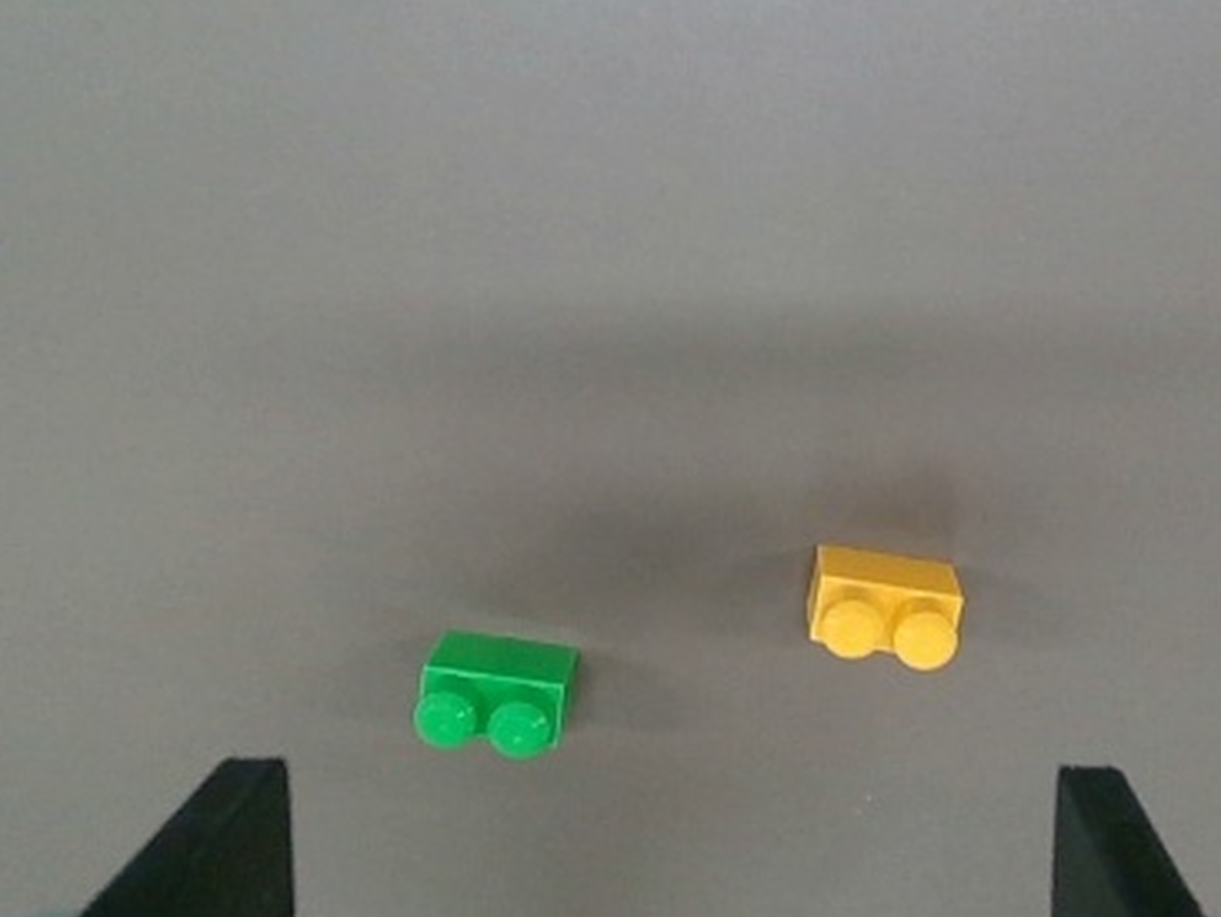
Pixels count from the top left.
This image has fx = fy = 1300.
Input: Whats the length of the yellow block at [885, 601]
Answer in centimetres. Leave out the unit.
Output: 6.8
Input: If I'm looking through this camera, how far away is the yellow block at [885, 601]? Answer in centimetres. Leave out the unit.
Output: 55.6
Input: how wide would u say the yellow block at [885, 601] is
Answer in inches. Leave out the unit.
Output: 1.8
